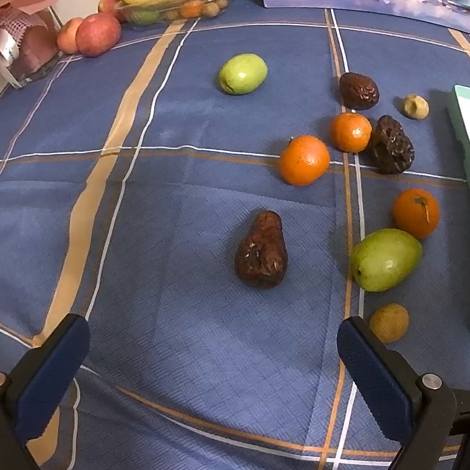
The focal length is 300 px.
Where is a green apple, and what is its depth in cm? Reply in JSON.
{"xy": [244, 72], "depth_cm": 25.2}
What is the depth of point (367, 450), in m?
0.13
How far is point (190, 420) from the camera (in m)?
0.17
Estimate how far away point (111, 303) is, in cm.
21.8
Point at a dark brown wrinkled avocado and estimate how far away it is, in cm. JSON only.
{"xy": [358, 89], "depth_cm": 21.8}
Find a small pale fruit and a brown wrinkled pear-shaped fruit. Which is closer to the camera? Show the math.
Small pale fruit: at (414, 105), depth ~ 20.6 cm
Brown wrinkled pear-shaped fruit: at (260, 256), depth ~ 18.0 cm
Depths: 18.0 < 20.6
Closer to the camera: brown wrinkled pear-shaped fruit
